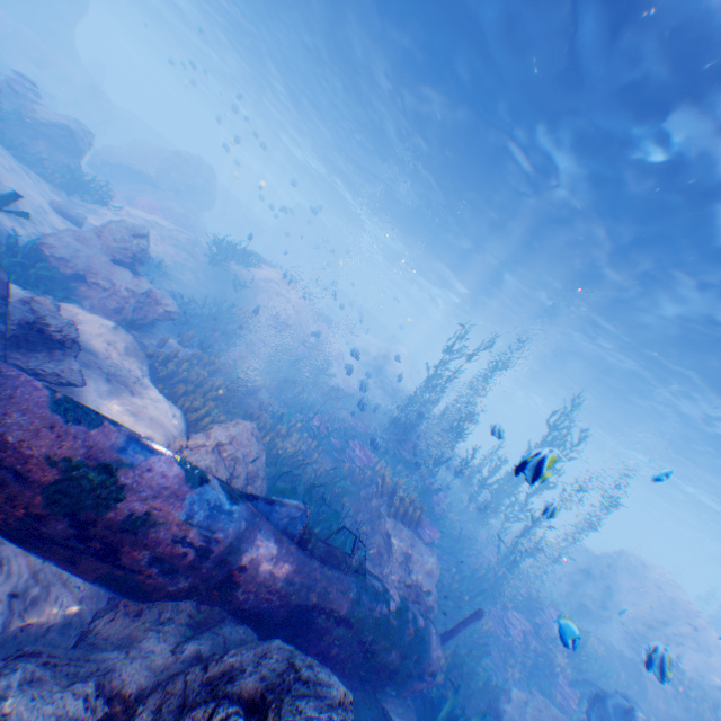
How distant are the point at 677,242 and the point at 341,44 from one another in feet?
49.7

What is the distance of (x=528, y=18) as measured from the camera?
895 cm

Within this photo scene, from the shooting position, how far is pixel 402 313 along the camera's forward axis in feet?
258

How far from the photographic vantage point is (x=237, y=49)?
80.6 feet

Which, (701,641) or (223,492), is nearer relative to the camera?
(223,492)

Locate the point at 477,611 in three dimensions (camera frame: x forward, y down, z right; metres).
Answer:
(7.28, 5.06, 2.36)

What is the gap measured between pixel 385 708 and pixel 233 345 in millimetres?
12342

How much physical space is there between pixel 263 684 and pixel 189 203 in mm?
32208

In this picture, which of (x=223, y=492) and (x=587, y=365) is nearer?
(x=223, y=492)

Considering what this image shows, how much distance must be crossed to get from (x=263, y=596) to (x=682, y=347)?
18746mm

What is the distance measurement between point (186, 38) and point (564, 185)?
119 feet

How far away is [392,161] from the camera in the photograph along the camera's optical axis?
21109 mm

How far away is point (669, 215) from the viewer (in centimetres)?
1055

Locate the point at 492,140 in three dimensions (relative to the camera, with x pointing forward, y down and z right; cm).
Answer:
(1343, -820, 493)

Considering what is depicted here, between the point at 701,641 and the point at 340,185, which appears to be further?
the point at 340,185

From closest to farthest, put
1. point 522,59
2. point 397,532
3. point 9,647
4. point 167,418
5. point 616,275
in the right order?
point 9,647, point 167,418, point 397,532, point 522,59, point 616,275

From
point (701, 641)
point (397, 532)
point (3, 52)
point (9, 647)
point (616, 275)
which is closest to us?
point (9, 647)

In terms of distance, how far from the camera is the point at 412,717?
616cm

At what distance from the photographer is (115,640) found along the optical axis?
326 centimetres

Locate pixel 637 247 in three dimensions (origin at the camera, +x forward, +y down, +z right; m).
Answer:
(12.50, -3.93, 9.59)

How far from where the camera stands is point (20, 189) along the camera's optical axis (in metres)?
10.3

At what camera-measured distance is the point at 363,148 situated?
22609 mm

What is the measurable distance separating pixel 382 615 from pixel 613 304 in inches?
665
